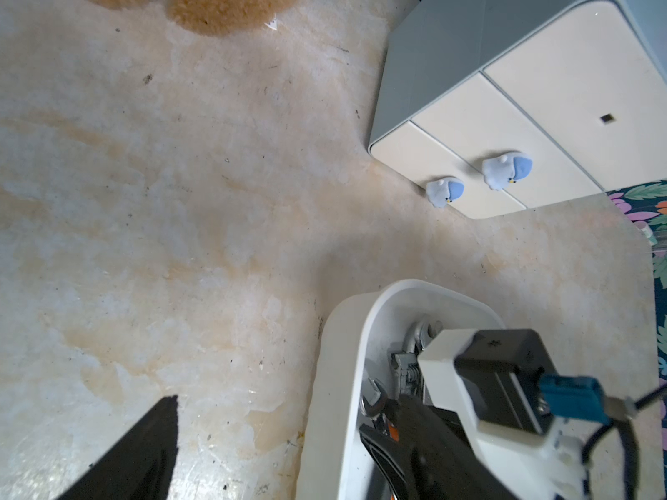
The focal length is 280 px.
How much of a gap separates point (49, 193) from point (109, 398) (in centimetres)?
11.7

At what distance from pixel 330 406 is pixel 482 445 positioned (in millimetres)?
83

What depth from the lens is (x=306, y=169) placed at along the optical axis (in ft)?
0.780

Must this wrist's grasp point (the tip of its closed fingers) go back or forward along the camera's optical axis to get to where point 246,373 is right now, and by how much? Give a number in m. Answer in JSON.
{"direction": "forward", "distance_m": 0.097}

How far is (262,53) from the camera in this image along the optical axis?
0.744 ft

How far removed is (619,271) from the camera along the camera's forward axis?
1.949ft

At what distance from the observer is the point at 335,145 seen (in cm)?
25.8

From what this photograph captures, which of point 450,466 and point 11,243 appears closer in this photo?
point 450,466

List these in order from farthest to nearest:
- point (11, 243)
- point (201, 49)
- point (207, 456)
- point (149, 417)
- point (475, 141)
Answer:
point (475, 141)
point (201, 49)
point (207, 456)
point (11, 243)
point (149, 417)

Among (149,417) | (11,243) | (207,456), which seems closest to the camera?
(149,417)

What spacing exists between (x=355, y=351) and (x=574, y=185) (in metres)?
0.236

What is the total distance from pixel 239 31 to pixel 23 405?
0.892 feet

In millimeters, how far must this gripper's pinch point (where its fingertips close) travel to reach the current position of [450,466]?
46

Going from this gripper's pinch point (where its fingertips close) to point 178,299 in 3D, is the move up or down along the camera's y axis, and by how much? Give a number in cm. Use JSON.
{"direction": "up", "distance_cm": 2.0}

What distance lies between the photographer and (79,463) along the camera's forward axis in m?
0.134

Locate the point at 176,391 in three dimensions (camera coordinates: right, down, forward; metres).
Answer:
(-0.100, 0.085, 0.165)

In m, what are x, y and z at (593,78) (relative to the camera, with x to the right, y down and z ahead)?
(0.144, -0.090, 0.181)

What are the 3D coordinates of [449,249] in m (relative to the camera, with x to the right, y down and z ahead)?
(0.125, 0.000, 0.330)

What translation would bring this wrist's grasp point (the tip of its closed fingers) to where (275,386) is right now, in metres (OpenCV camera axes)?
(-0.030, 0.043, 0.107)

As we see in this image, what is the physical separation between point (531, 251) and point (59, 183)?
51.6 centimetres

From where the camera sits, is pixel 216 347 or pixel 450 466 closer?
pixel 450 466

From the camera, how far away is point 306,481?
18.6 centimetres

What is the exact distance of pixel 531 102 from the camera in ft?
0.656

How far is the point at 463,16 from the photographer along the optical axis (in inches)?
8.46

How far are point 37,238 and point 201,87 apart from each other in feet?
0.460

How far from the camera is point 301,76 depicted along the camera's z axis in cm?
24.6

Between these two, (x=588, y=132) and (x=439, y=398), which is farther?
(x=588, y=132)
